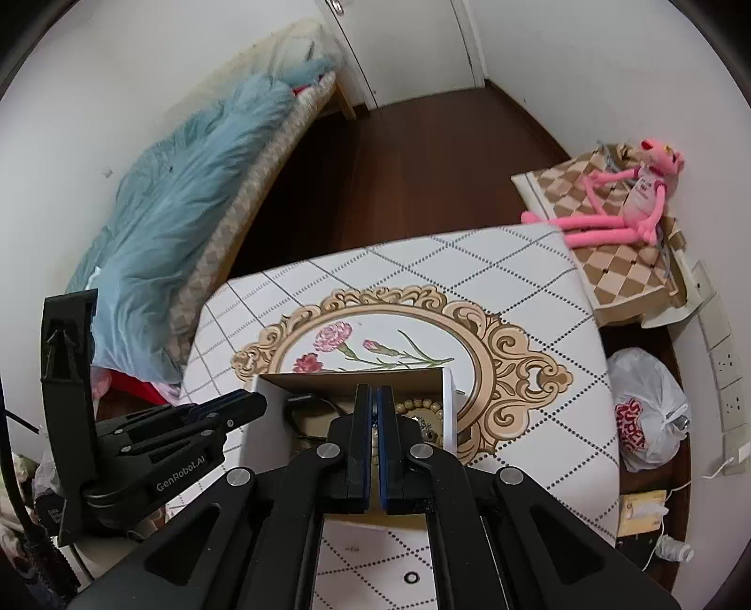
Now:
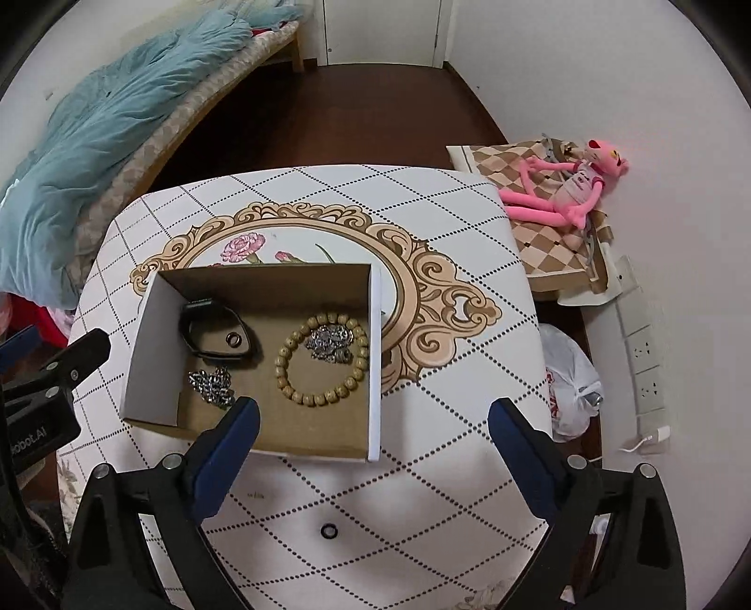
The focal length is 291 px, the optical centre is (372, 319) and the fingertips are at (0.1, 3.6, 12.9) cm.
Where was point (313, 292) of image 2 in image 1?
[398, 386]
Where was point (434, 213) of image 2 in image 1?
[504, 281]
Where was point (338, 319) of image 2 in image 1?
[422, 403]
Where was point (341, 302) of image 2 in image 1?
[424, 390]
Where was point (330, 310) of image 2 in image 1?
[415, 397]
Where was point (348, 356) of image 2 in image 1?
[432, 436]
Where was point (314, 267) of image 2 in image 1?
[396, 373]
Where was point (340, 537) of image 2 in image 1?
[420, 582]
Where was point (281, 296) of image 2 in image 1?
[371, 389]
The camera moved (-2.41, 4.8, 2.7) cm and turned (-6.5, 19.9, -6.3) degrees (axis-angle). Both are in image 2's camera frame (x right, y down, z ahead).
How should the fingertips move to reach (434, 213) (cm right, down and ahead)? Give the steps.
In image 1: (504, 281)
Lens distortion: too large to triangulate
Depth ≈ 29.7 cm
Right of the camera ≈ 6.8 cm
Down from the camera ≈ -11.5 cm
Offset = (right, down, depth) - fingertips = (6.8, -11.5, 29.7) - (0.1, 3.6, 12.9) = (6.7, -15.1, 16.8) cm
Between the fingers? no
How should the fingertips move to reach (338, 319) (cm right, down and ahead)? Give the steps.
In image 1: (422, 403)
Lens distortion: too large to triangulate
Depth ≈ 23.8 cm
Right of the camera = (x - centre x) · depth / focal length = (338 - 372) · 23.8 / 291 = -2.8 cm
Down from the camera = (y - centre y) · depth / focal length = (319 - 319) · 23.8 / 291 = 0.0 cm
Offset = (right, down, depth) - fingertips = (-2.8, 0.0, 23.8) - (0.1, 3.6, 12.9) = (-2.9, -3.6, 10.9) cm
Between the fingers? no
